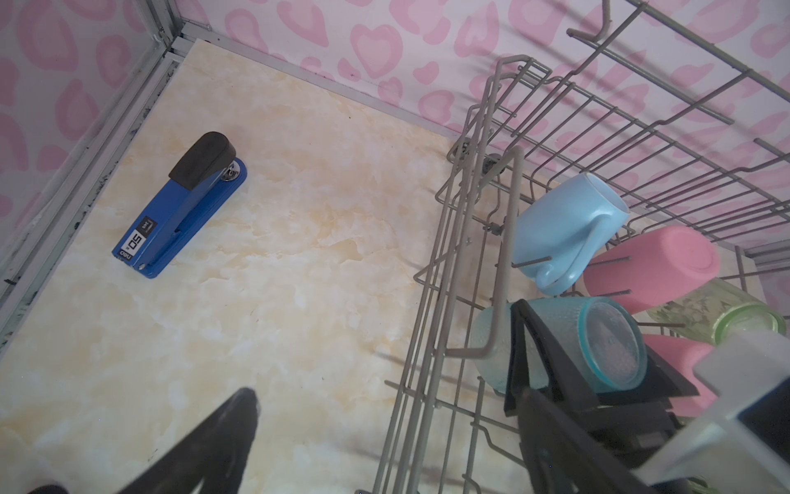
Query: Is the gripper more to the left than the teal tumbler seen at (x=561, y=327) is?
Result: yes
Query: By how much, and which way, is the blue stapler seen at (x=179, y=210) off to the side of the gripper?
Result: left 19.6 cm
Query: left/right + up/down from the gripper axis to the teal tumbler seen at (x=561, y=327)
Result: right 13.2 cm, down 5.2 cm
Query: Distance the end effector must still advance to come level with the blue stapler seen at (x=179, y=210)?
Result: roughly 19.6 cm
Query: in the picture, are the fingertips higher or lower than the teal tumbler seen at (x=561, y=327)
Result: lower
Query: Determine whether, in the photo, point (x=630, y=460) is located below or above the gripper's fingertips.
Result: below
